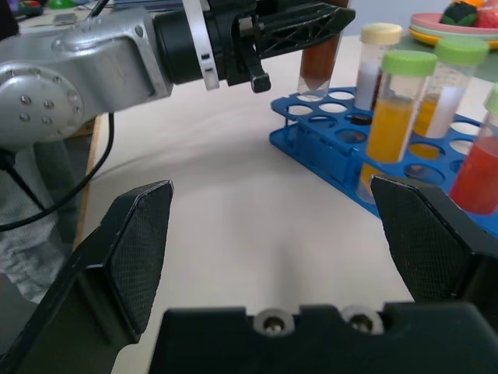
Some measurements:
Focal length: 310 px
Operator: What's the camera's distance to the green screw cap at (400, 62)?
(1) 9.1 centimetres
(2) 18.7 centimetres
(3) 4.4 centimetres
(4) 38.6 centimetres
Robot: 2
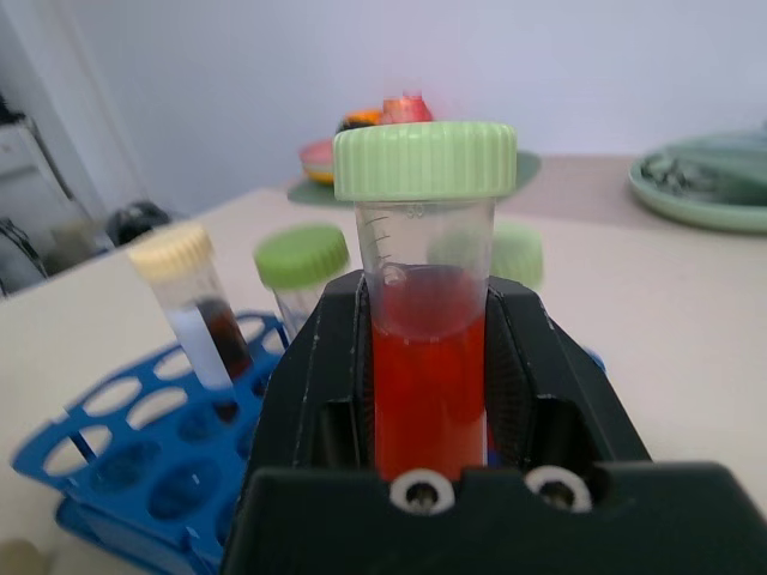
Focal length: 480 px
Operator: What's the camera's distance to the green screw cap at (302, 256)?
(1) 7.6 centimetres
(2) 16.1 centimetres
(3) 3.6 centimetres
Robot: 2
